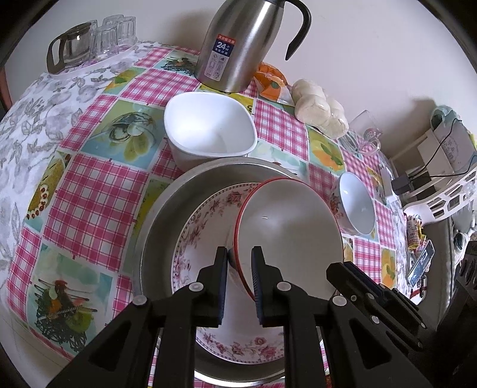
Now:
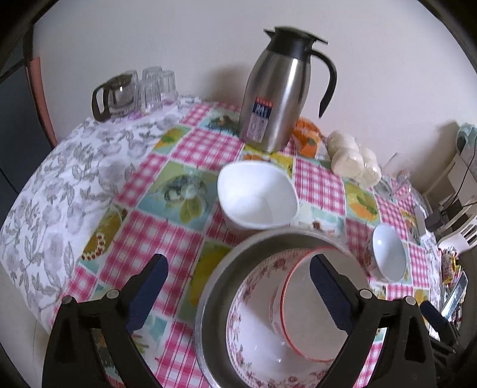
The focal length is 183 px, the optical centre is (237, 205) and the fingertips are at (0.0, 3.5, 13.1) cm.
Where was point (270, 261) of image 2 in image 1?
[222, 195]
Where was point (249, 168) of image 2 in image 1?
[202, 97]
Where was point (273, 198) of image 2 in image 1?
[228, 132]
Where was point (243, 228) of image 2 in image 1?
[191, 157]
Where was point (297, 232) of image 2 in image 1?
[254, 163]
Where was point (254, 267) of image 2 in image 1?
[203, 201]
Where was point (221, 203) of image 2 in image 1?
[168, 134]
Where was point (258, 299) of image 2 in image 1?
[211, 242]
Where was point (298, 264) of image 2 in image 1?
[255, 194]
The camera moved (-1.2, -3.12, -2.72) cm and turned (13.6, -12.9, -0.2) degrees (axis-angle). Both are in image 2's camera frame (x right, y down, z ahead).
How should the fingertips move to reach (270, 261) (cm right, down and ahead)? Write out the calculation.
Match in image 1: (222, 195)
Lens distortion: too large to triangulate
Depth ≈ 18.8 cm
Right of the camera ≈ 3.6 cm
Down from the camera ≈ 6.0 cm
From the fingertips = (right, down, depth) - fingertips = (3.6, 6.0, 18.8) - (0.0, 3.5, 13.1) = (3.6, 2.5, 5.7) cm
Would closing now pinch that exact spot? no
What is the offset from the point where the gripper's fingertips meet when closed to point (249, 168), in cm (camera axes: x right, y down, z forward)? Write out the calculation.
Match in image 1: (202, 97)
Lens distortion: too large to triangulate
Depth ≈ 27.1 cm
Right of the camera ≈ 1.9 cm
Down from the camera ≈ -5.6 cm
From the fingertips = (right, down, depth) - fingertips = (1.9, -5.6, 27.1) - (0.0, 3.5, 13.1) = (1.9, -9.1, 14.0) cm
Would closing now pinch that exact spot? no
